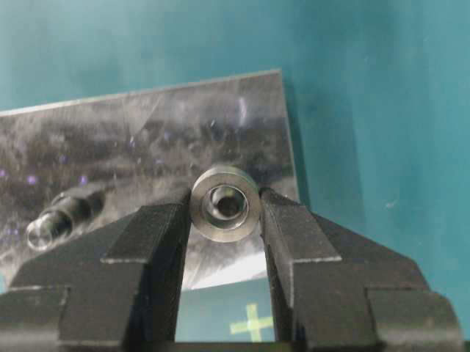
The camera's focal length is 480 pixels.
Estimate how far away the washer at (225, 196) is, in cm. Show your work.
Real span ~ 2.7 cm
Endpoints: (225, 165), (225, 242)
Span in the image = 242 - 165 = 77 px
Distance from the camera = focal length * real span / span in the image = 480 * 2.7 / 77 = 16.8 cm
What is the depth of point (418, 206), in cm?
26.3
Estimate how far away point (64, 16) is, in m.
0.238
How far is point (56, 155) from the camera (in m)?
0.225
